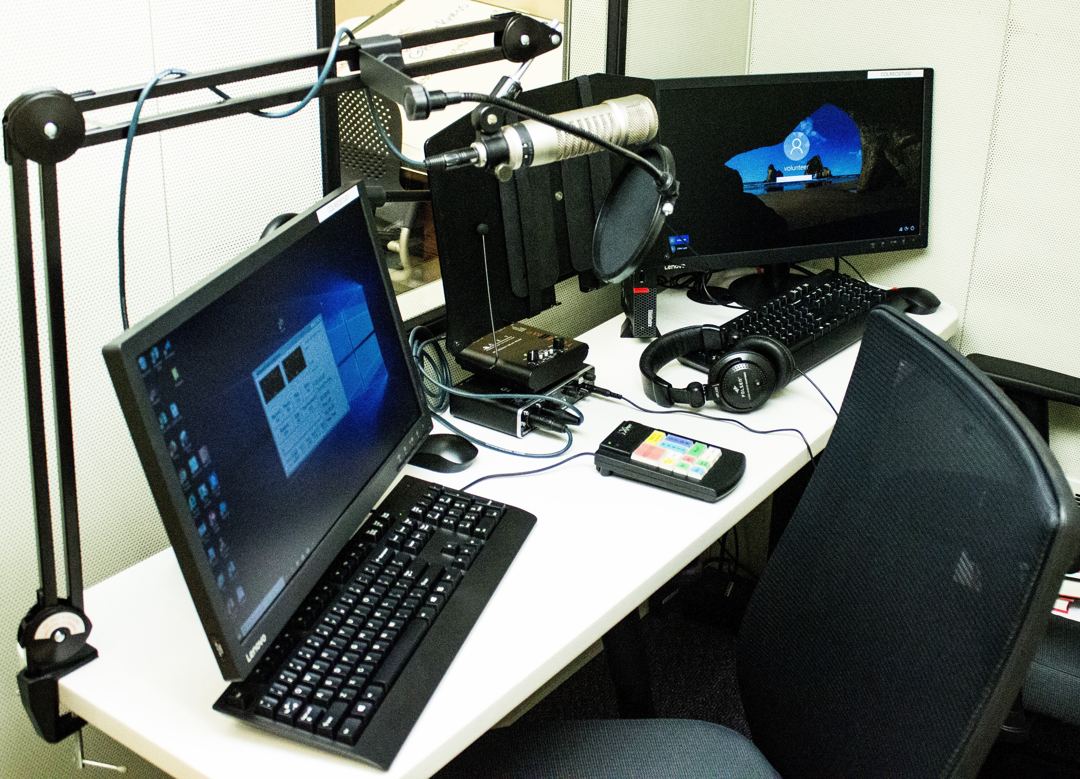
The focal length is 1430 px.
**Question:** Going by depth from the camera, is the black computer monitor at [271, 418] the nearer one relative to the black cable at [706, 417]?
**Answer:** Yep.

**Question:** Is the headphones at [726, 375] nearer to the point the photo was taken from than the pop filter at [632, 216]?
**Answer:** Nope.

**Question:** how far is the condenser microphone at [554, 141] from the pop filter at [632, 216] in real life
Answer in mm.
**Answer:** 175 mm.

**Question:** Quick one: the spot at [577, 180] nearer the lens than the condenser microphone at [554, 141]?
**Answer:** Nope.

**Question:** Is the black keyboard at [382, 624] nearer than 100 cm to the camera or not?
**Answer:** Nope.

